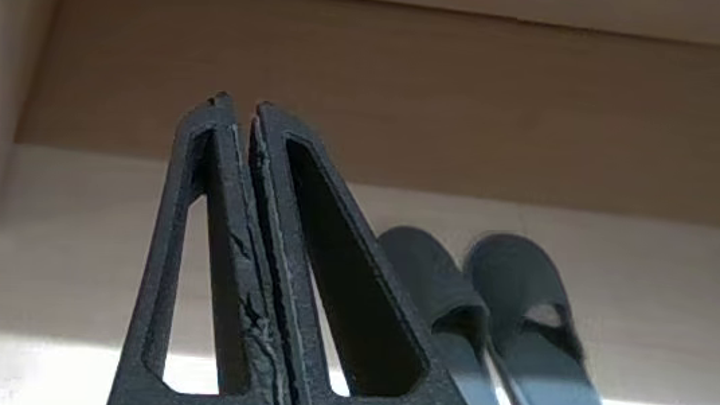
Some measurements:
- true distance pixel <594, 178> to pixel <687, 316>: 210 mm
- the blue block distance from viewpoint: not found
- slippers position in the image: <537, 363>
